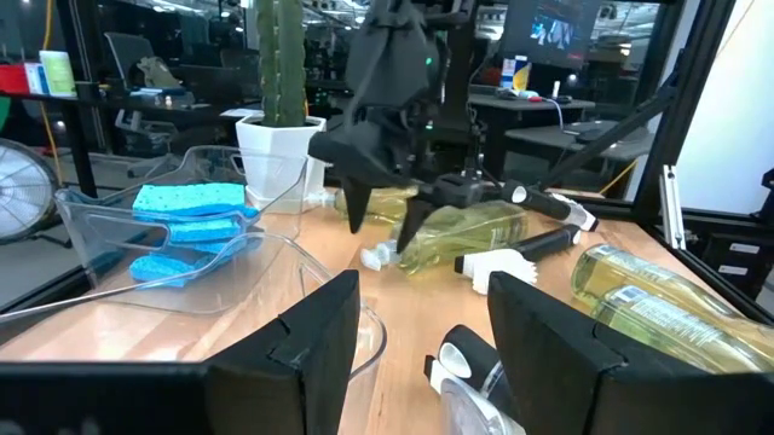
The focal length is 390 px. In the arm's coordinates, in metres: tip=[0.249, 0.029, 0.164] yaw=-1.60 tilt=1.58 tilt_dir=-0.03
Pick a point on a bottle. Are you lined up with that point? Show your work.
Bottle: at (479, 228)
Where the gripper would land, going straight down: below the picture
Gap right in the picture ≈ 0.116 m
Gap up in the picture ≈ 0.389 m
Picture right, in the arm's axes = (cos(yaw), sin(yaw)) = (cos(-1.60), sin(-1.60)) = (-0.029, -1.000)
Picture up, in the arm's axes = (-sin(yaw), cos(yaw)) = (1.000, -0.029)
Move = gap right × picture right + gap up × picture up = 0.116 × (-0.029, -1.000) + 0.389 × (1.000, -0.029) = (0.386, -0.127) m
Goal = tip + move = (0.249, 0.029) + (0.386, -0.127) = (0.635, -0.098) m
Length of the move = √(0.386² + (-0.127)²) = 0.406 m
Lined up (within 0.02 m)? 0.406 ≥ 0.02, so no
